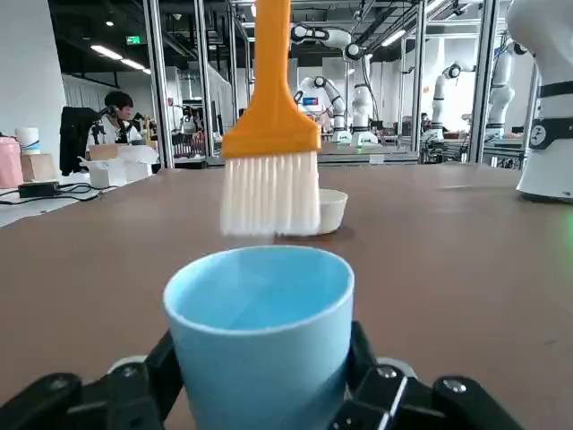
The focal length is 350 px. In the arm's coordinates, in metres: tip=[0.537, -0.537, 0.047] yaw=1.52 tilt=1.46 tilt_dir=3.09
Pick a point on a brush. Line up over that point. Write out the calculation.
Brush: pixel (270, 144)
Spot straight below the gripper: (269, 332)
Gap right in the picture ≈ 0.003 m
Gap up in the picture ≈ 0.034 m
Picture right, in the arm's axes = (cos(yaw), sin(yaw)) = (cos(1.52), sin(1.52)) = (0.051, 0.999)
Picture up, in the arm's axes = (-sin(yaw), cos(yaw)) = (-0.999, 0.051)
Move = gap right × picture right + gap up × picture up = 0.003 × (0.051, 0.999) + 0.034 × (-0.999, 0.051) = (-0.034, 0.005) m
Target = tip + move = (0.537, -0.537) + (-0.034, 0.005) = (0.503, -0.532) m
Length of the move = √((-0.034)² + 0.005²) = 0.034 m
Lined up before the move (within 0.02 m)? 0.034 ≥ 0.02, so no
